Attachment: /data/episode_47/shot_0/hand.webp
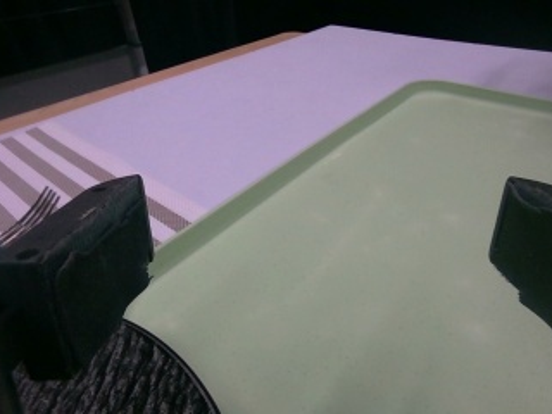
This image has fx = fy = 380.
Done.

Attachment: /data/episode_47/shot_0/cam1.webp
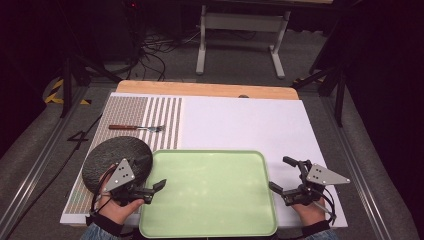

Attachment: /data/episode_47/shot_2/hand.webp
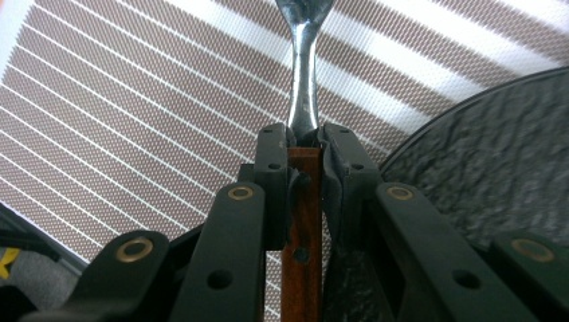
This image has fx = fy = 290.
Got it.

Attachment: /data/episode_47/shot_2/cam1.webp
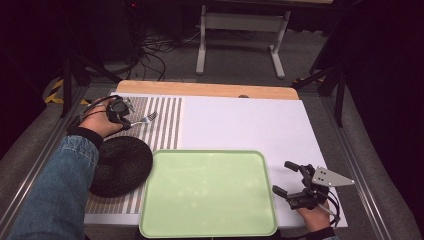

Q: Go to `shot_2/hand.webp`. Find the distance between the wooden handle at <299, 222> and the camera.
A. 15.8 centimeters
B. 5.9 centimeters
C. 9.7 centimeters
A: C
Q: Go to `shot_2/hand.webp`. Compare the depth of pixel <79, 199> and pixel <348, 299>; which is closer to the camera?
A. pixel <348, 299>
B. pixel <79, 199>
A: A
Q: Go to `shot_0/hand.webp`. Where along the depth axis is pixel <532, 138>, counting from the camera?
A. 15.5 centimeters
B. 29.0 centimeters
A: B
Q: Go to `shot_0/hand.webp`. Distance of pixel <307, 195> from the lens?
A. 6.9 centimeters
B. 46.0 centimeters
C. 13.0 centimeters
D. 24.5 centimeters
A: D
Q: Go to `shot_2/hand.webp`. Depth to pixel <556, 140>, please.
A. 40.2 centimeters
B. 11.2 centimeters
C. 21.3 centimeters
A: B
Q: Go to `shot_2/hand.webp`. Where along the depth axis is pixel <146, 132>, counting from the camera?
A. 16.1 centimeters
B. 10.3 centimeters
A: A
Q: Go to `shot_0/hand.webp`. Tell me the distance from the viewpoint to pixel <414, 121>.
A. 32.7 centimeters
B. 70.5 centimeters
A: A
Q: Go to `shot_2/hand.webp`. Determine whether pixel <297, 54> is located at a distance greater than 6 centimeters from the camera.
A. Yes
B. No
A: A
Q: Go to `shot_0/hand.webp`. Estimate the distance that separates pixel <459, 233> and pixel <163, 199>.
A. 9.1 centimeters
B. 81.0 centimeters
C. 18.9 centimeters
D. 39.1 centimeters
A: C
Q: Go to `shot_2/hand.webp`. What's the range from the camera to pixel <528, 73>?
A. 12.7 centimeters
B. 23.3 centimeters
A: A
